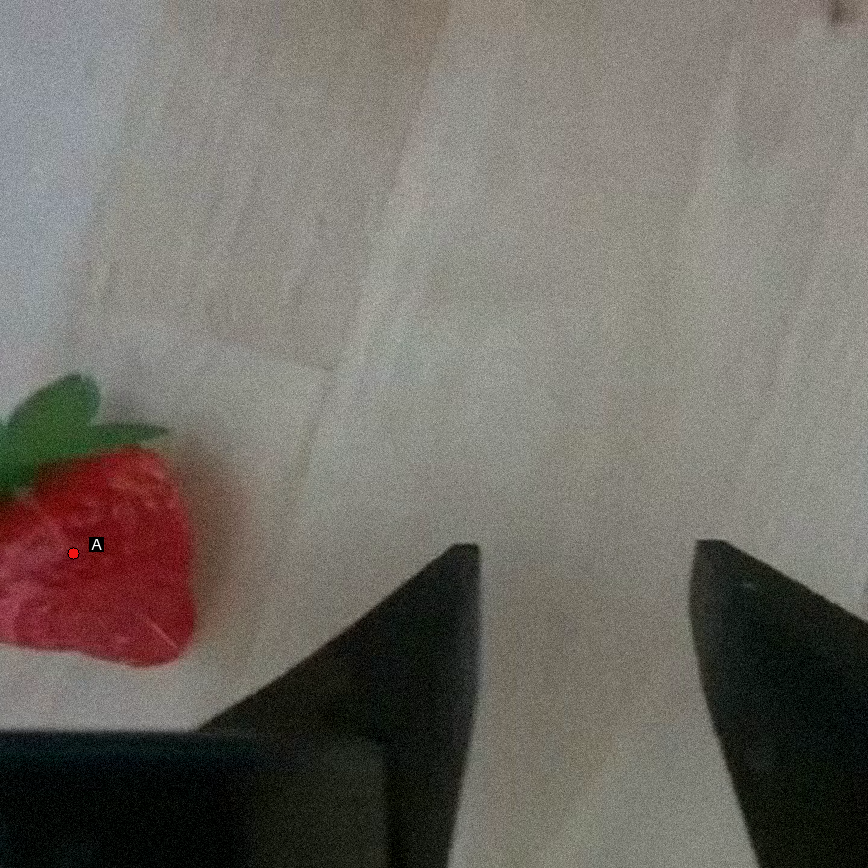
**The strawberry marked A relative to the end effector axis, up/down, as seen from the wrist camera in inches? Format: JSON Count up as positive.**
{"up_in": 0.3}

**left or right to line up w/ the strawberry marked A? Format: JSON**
{"value": "left"}

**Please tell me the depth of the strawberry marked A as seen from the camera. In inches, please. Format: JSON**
{"value_in": 4.0}

